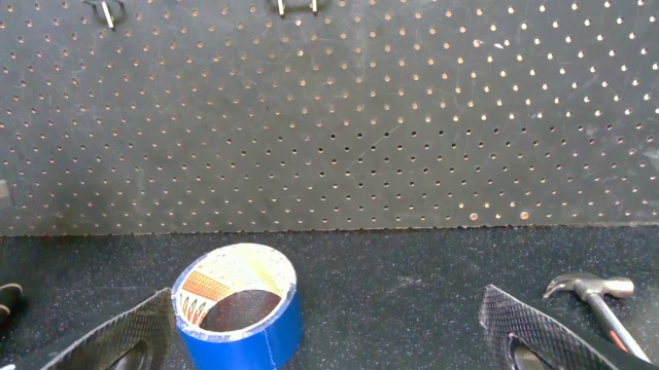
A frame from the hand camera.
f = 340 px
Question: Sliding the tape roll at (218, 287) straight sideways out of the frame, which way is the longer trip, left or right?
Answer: right

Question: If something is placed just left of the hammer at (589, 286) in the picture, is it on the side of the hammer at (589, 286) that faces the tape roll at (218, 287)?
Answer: yes

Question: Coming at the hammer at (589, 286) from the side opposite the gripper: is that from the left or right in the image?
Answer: right

